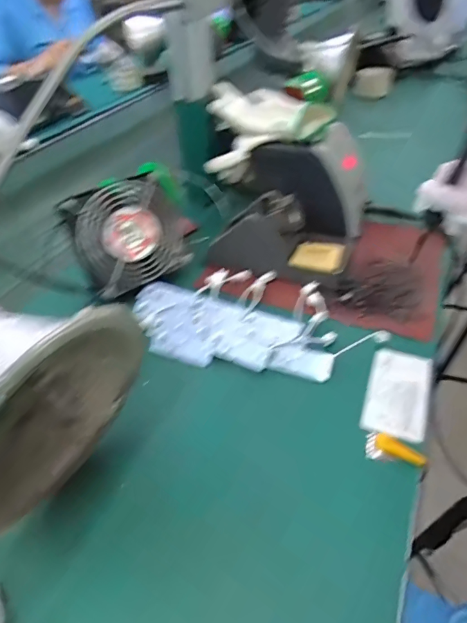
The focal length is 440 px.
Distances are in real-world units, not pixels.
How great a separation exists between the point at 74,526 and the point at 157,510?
69 millimetres

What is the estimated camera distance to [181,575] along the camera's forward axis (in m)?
0.37

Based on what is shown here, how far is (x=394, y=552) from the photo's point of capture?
379 millimetres

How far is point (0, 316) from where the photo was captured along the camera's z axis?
302mm

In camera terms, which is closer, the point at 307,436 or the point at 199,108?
the point at 307,436

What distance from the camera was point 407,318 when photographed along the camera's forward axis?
482 millimetres

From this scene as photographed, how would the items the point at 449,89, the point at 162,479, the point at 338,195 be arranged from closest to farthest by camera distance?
the point at 162,479, the point at 338,195, the point at 449,89

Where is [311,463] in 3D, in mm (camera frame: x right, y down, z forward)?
(73, 144, 415)

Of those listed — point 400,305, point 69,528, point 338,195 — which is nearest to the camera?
point 69,528

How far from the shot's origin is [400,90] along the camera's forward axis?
3.900 ft

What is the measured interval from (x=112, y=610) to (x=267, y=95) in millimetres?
610

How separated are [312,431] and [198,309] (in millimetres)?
176

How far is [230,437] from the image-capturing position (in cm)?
42.5

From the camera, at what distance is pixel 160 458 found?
0.41 meters

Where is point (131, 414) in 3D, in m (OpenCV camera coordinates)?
(-0.098, 0.099, 0.422)

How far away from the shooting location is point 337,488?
406 mm

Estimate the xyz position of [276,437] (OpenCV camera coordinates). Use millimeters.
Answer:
(41, 122, 424)

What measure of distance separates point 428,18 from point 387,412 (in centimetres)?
136.3

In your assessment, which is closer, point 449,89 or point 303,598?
point 303,598

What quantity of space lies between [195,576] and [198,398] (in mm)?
152

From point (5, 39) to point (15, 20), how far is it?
65mm

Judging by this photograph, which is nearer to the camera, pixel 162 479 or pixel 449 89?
pixel 162 479

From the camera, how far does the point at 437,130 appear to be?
53.09 inches
